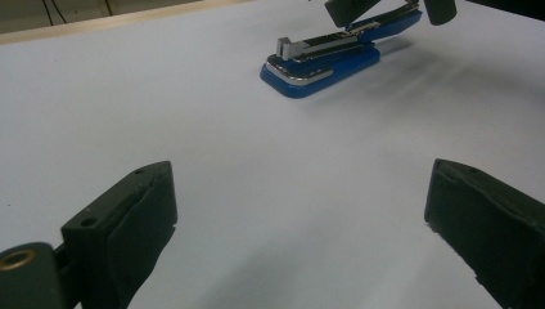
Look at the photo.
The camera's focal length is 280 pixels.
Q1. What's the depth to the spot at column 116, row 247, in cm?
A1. 6.2

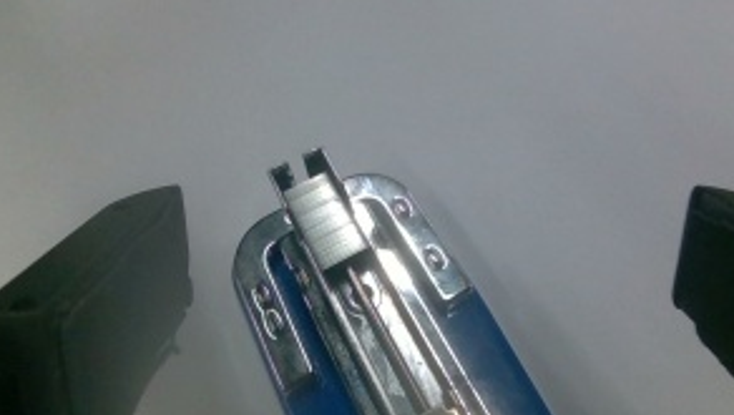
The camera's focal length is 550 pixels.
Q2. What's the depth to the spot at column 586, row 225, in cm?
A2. 16.0

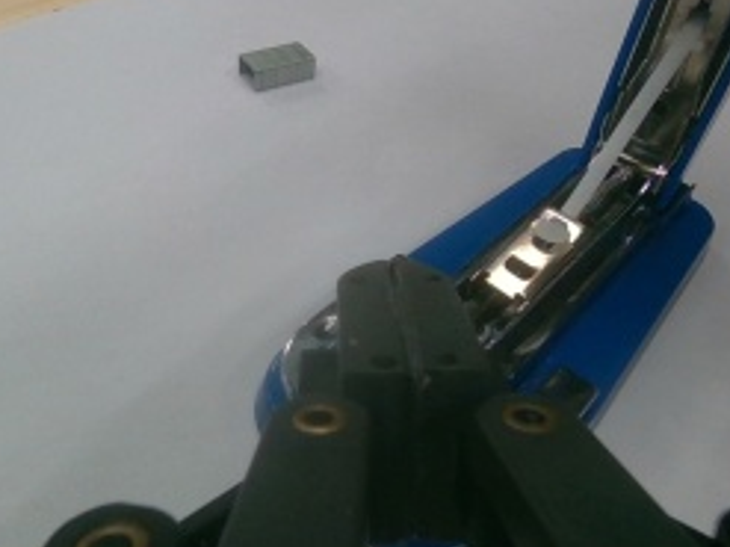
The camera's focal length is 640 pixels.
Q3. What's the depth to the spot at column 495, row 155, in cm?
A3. 20.9

